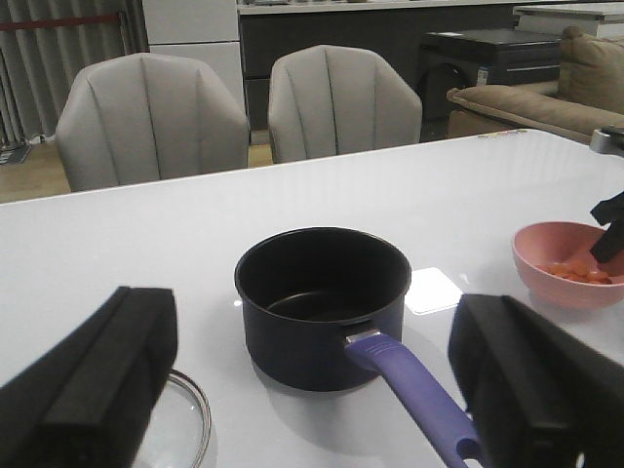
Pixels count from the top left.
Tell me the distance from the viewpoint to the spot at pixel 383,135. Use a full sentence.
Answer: The spot at pixel 383,135 appears at a camera distance of 146.6 centimeters.
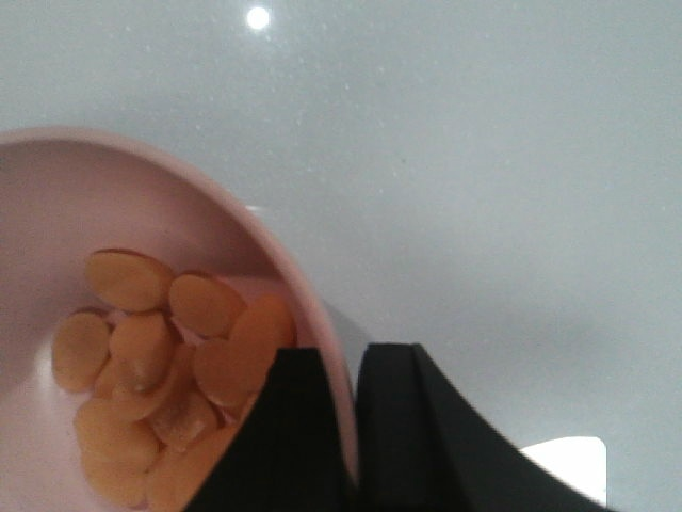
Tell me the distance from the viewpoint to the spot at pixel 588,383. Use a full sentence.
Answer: The spot at pixel 588,383 appears at a camera distance of 15.2 centimeters.
